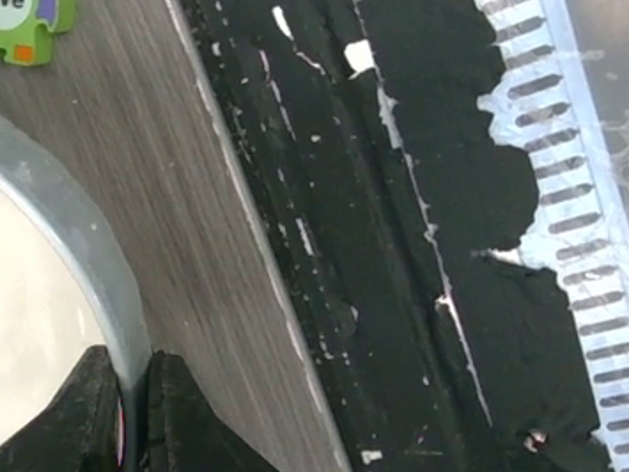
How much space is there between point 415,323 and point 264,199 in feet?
0.27

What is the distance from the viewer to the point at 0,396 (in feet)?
0.56

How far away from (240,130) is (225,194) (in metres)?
0.03

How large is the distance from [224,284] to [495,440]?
135 millimetres

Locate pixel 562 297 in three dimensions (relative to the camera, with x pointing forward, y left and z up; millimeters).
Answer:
(332, -95, -25)

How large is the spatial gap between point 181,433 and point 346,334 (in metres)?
0.26

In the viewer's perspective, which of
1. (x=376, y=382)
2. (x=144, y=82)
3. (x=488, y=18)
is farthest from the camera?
(x=376, y=382)

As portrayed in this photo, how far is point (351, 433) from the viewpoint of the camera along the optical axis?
1.189 feet

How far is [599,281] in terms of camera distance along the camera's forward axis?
0.33 m

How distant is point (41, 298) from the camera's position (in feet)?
0.53

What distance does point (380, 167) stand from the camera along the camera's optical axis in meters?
0.33

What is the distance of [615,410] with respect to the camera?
34.2cm

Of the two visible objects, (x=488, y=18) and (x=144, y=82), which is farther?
(x=144, y=82)

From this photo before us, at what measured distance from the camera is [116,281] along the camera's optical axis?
0.13 metres

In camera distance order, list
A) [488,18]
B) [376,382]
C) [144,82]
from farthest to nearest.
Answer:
[376,382] → [144,82] → [488,18]

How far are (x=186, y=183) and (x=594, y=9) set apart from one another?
16.8 cm

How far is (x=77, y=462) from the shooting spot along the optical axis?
8.0cm

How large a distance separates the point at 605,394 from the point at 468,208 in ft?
0.31

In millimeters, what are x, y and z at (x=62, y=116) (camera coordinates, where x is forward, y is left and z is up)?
(338, 115, 55)

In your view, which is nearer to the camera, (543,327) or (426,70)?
(426,70)

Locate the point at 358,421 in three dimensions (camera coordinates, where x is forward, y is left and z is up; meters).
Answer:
(0.360, -0.019, -0.085)

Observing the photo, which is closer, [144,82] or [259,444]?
[144,82]

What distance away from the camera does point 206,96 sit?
329 mm
